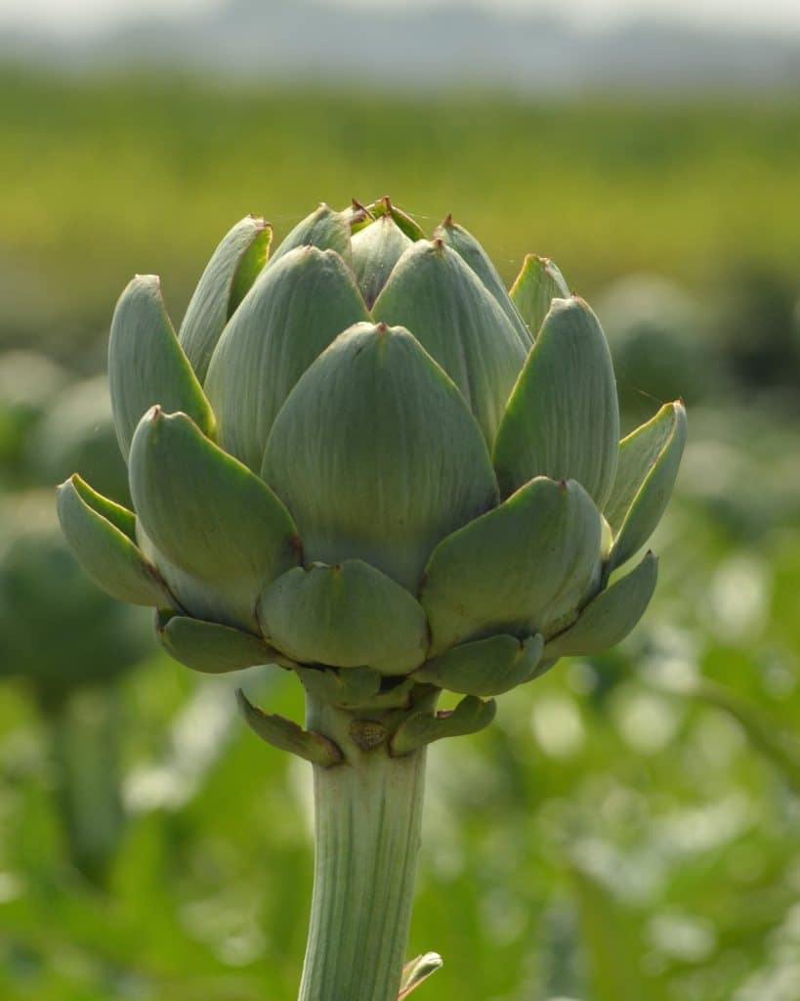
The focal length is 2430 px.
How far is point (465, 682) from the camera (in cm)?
42.8
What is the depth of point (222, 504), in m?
0.416
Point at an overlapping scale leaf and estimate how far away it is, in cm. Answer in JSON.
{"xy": [378, 454], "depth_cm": 41.6}
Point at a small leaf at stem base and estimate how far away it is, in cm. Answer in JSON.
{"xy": [289, 735], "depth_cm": 44.0}
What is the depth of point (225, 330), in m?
0.435
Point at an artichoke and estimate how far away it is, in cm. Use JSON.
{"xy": [373, 474], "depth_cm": 41.7}
